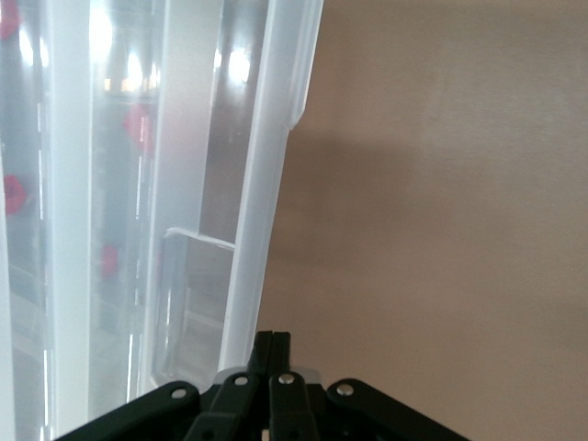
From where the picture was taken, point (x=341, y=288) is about 32.6 centimeters away.
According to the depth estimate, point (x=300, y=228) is 32.5 centimeters from the camera.
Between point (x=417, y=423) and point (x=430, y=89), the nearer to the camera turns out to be point (x=417, y=423).
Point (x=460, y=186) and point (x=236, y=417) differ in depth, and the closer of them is point (x=236, y=417).
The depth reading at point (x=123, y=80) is 23.8 centimeters.
